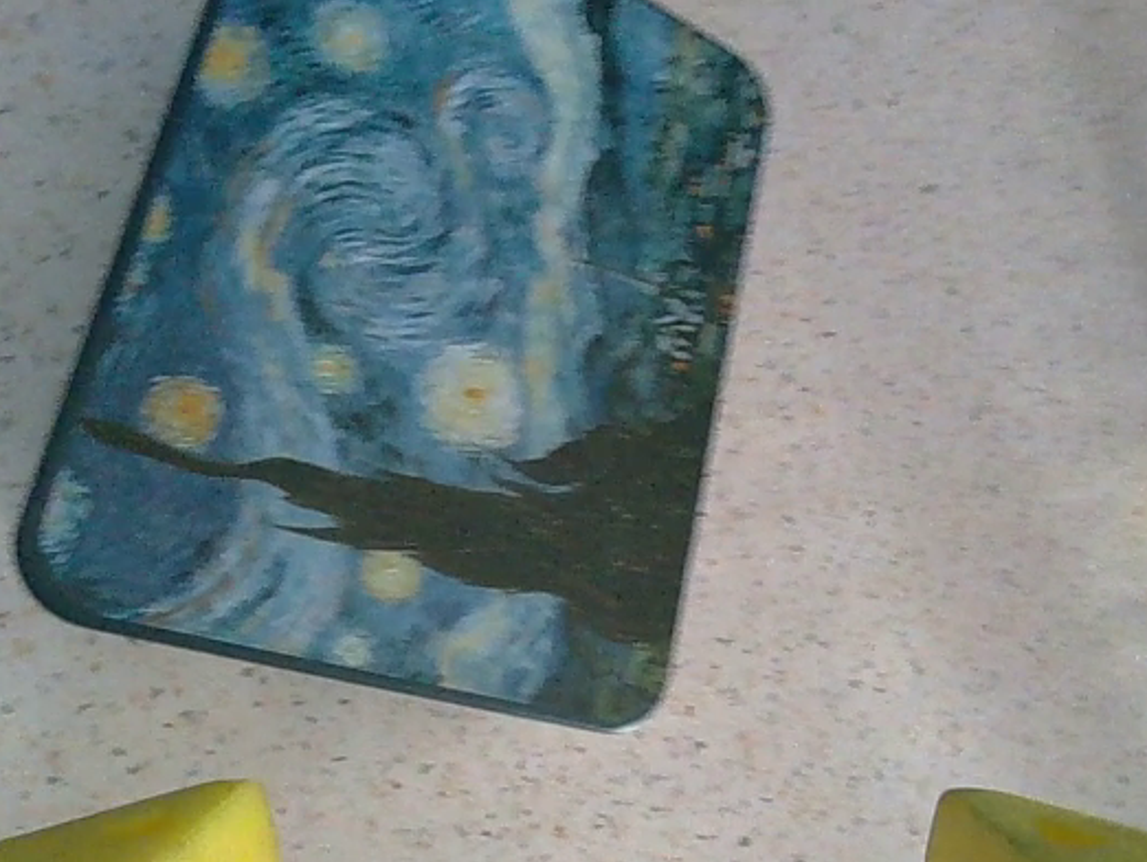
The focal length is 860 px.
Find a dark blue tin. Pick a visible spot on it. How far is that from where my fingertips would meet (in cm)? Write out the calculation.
Where the fingertips would meet: at (598, 832), depth: about 9.3 cm
Dark blue tin: at (414, 344), depth: about 17.2 cm
Ahead = object depth - fingertip depth = 17.2 - 9.3 = 7.9 cm
Right of the fingertips: about -3.6 cm
Down from the fingertips: about -6.9 cm
Total distance = sqrt(ahead^2 + right^2 + down^2) = sqrt(7.9^2 + (-3.6)^2 + (-6.9)^2) = 11.1 cm
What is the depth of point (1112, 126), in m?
0.423
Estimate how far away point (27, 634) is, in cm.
20.1
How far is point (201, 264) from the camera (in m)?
0.155
